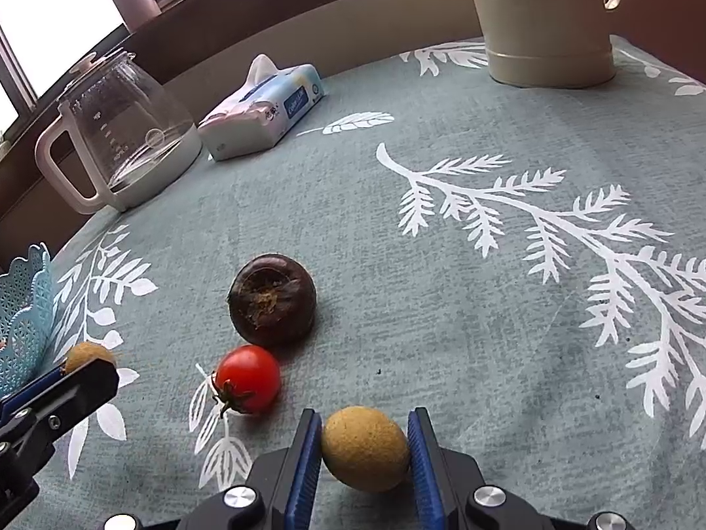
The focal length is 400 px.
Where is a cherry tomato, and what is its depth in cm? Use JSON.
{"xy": [246, 378], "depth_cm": 15.1}
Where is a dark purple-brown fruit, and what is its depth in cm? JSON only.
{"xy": [271, 299], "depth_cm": 17.4}
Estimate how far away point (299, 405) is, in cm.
15.6
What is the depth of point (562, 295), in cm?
14.4
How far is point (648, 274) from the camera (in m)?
0.134
